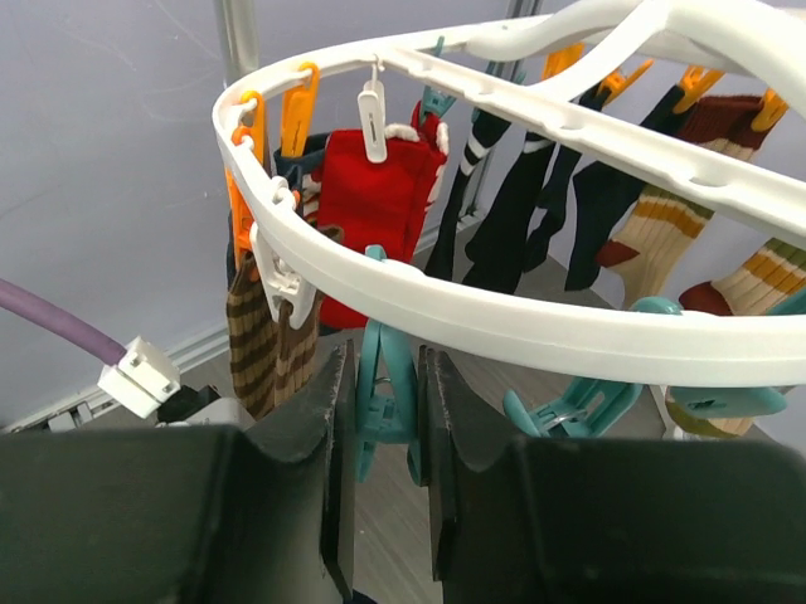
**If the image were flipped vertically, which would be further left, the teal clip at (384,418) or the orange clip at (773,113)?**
the teal clip

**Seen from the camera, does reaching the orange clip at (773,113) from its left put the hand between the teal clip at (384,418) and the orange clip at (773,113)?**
yes

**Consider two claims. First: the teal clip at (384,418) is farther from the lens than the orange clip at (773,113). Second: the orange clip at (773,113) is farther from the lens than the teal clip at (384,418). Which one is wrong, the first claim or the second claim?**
the first claim

